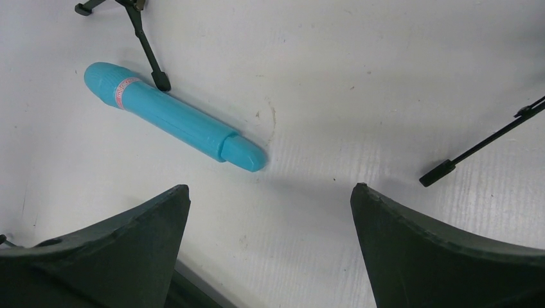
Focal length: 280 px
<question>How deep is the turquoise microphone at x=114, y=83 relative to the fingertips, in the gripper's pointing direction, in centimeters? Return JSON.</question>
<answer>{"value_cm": 15.8}</answer>
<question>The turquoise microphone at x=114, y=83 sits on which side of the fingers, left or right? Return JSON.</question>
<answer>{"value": "left"}</answer>
